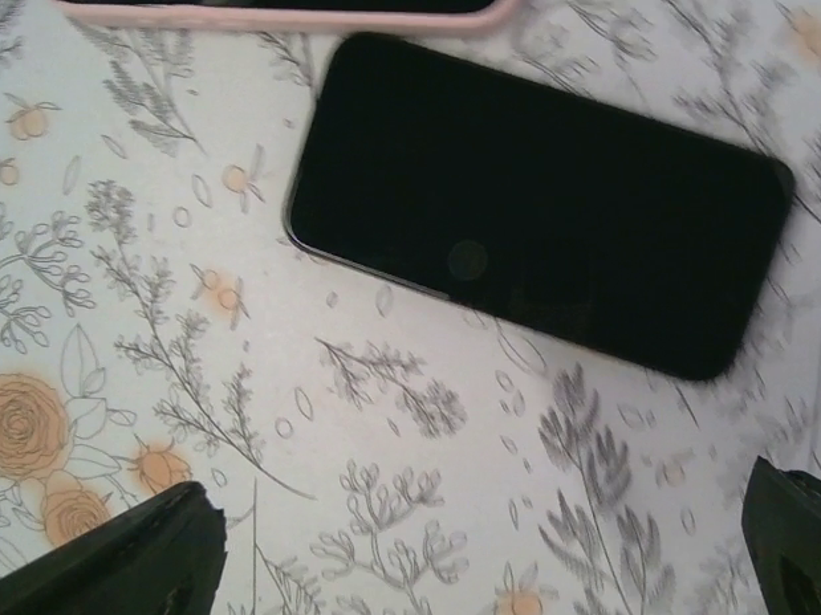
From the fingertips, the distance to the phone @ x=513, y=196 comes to 0.104 m.
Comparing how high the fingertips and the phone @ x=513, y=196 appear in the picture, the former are lower.
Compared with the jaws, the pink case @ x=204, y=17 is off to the left.
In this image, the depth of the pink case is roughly 0.181 m.
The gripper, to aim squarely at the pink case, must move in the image up.
